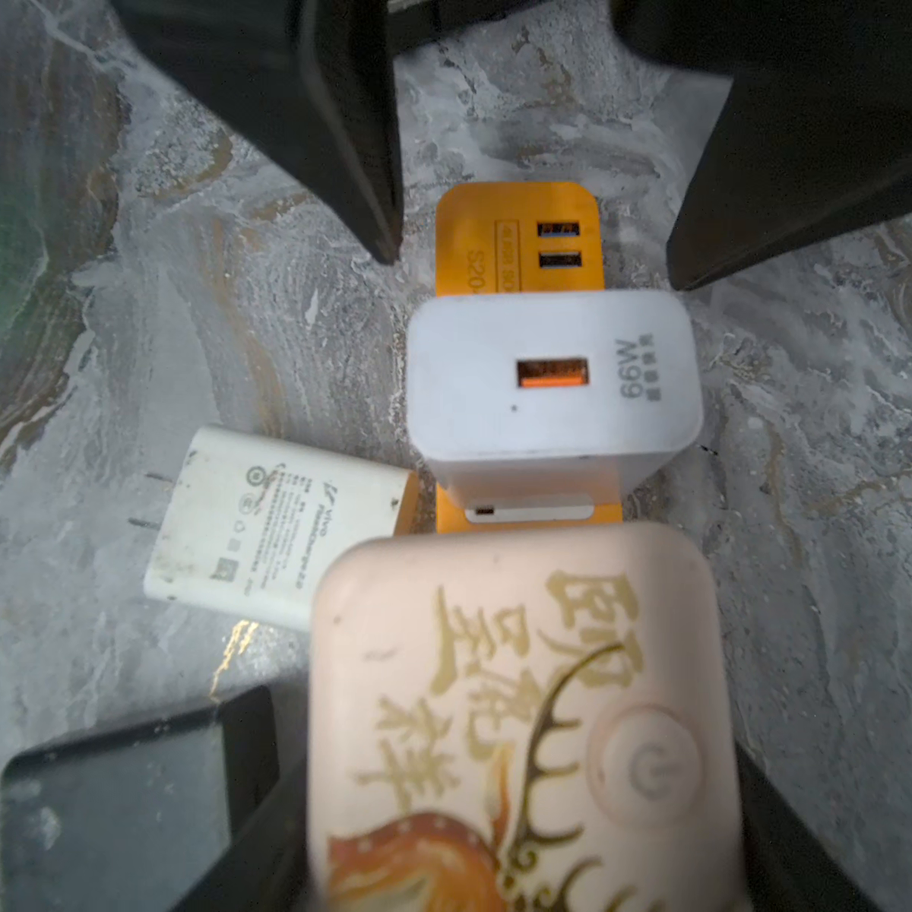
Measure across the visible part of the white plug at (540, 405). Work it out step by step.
True size ≈ 4.7 cm
Edges: (407, 409), (702, 402)
Size in pixels = √((702 − 407)² + (409 − 402)²) = 295 px
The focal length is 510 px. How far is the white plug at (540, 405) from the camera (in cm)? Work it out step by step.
Depth = focal length × true size ÷ size in pixels = 510 × 4.7 ÷ 295 = 8.1 cm
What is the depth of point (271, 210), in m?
0.173
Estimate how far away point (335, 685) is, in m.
0.065
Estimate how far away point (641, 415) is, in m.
0.081
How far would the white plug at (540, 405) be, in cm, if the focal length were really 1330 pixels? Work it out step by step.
Depth = focal length × true size ÷ size in pixels = 1330 × 4.7 ÷ 295 = 21.2 cm
